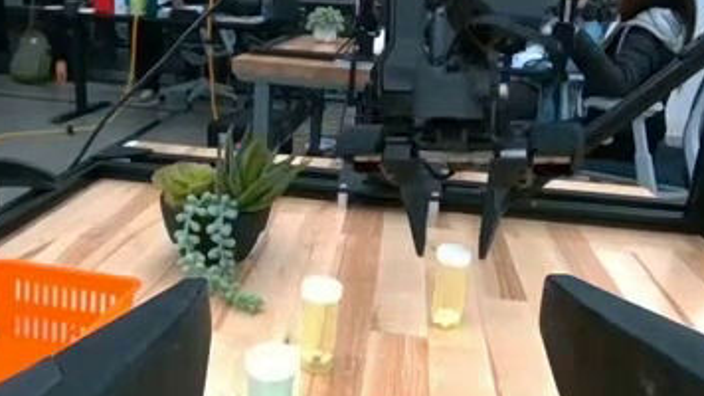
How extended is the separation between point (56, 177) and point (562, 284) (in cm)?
69.3

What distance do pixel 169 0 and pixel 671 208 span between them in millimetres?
3510

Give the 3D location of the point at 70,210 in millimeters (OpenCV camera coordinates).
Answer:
(-302, 14, 671)

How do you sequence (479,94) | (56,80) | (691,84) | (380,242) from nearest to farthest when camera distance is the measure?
(479,94), (380,242), (691,84), (56,80)

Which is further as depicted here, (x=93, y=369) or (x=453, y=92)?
(x=453, y=92)

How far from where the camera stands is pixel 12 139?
347.0cm

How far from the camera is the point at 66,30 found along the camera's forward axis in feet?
13.434

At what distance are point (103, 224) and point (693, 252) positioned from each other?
24.61 inches

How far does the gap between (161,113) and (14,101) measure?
1.136 metres

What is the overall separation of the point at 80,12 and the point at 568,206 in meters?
3.603

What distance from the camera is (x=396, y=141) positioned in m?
0.495

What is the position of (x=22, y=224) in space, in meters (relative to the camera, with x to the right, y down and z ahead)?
(-0.329, 0.027, 0.623)

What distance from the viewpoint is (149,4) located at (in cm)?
366.9

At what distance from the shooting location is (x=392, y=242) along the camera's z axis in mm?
666

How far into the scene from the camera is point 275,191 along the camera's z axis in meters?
0.570

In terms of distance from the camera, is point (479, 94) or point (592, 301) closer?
point (592, 301)

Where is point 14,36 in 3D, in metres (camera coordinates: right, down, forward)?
(-2.209, -1.054, 4.069)

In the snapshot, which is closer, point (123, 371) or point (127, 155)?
point (123, 371)

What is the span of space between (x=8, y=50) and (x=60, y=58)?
12.74 inches

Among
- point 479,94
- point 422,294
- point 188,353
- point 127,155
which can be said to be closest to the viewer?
point 188,353

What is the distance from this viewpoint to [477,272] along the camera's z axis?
614 mm

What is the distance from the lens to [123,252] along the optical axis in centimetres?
58.8

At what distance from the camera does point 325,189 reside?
783 millimetres
